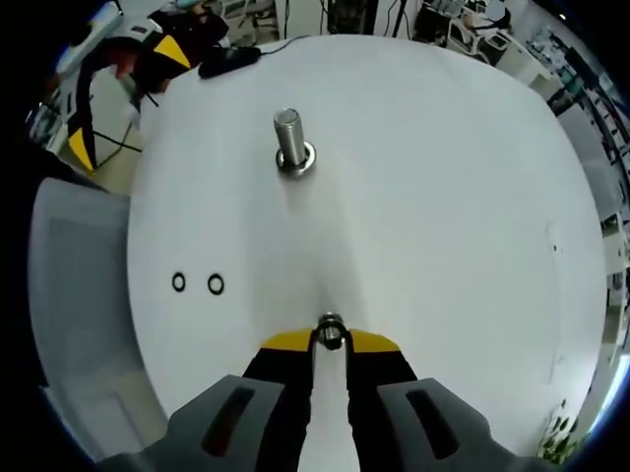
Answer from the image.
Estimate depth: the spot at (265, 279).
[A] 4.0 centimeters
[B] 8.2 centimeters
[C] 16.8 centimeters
[C] 16.8 centimeters

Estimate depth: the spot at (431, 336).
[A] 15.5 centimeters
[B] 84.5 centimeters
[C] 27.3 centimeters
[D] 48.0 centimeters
[A] 15.5 centimeters

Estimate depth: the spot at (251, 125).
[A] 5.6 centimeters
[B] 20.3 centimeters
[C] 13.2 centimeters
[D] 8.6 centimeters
[B] 20.3 centimeters

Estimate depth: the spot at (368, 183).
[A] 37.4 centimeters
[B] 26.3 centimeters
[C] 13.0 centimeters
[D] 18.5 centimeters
[D] 18.5 centimeters

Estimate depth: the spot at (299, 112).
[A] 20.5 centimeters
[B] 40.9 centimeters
[A] 20.5 centimeters

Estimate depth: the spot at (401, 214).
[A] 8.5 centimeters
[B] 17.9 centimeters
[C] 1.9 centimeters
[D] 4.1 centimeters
[B] 17.9 centimeters

